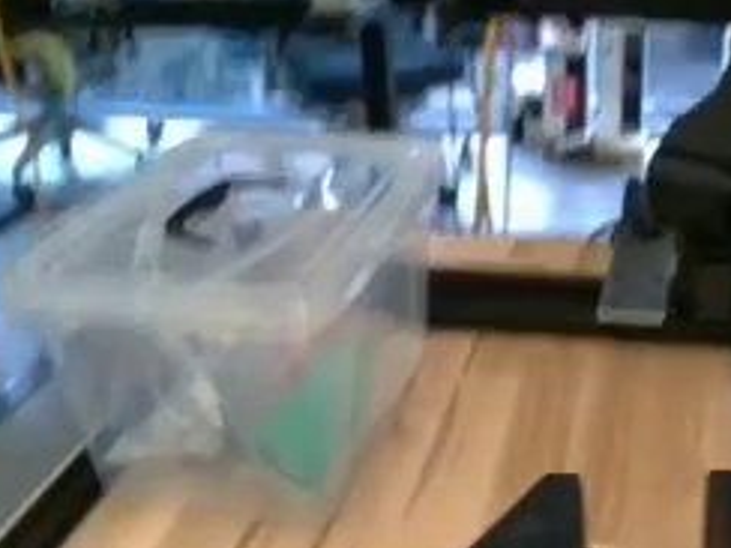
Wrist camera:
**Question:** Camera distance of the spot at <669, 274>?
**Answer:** About 764 mm

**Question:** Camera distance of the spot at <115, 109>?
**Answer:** About 3836 mm

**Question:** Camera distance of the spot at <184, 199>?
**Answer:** About 622 mm

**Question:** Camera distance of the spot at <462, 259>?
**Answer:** About 873 mm

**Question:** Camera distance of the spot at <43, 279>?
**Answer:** About 536 mm

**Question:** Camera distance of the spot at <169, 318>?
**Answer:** About 495 mm

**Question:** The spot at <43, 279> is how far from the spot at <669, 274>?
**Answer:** About 470 mm

